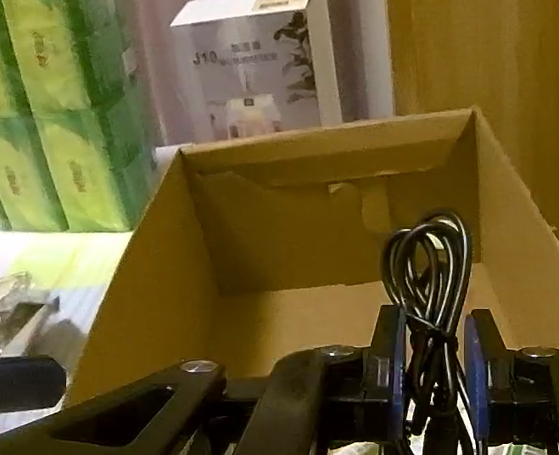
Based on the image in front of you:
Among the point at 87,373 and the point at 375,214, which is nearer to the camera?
the point at 87,373

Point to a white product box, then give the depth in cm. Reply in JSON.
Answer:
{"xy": [258, 69], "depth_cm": 57.4}

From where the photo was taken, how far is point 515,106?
28.60 inches

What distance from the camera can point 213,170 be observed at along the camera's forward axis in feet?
1.446

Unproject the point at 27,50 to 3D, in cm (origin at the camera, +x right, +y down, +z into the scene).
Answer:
(-23.9, -15.3, 53.8)

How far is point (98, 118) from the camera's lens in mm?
560

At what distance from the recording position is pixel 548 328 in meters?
0.290

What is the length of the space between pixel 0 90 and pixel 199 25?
20.8 centimetres

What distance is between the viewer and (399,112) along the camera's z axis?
2.435ft

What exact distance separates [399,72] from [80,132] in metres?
0.370

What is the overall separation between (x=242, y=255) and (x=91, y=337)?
21.3 centimetres

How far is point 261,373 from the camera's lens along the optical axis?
419 mm

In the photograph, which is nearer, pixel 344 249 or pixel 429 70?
pixel 344 249

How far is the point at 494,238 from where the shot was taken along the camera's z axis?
0.409m

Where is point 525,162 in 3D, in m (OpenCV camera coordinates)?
(0.312, -0.082, 0.764)

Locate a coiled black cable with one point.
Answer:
(432,289)

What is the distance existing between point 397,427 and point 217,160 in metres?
0.358

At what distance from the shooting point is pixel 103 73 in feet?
1.810
